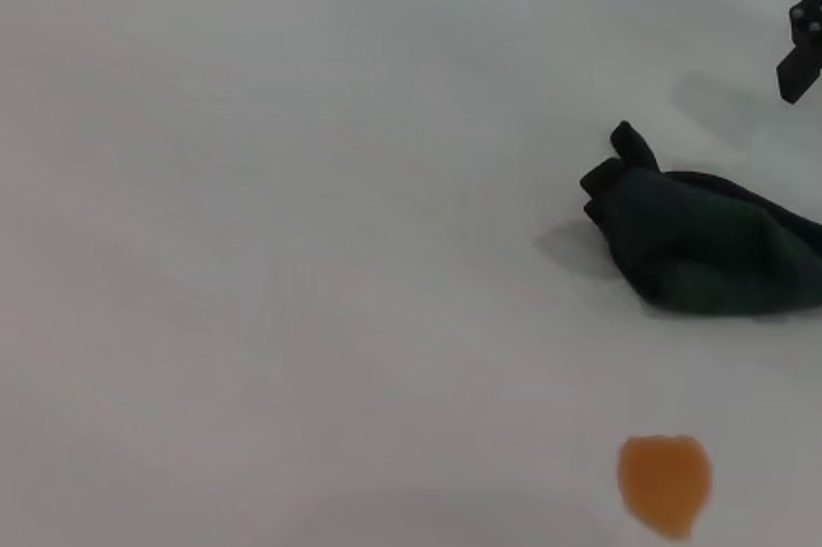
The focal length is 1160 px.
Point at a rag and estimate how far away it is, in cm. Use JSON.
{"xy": [721, 246], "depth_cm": 49.0}
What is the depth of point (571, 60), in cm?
64.0
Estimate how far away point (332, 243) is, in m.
0.462
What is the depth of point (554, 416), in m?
0.420
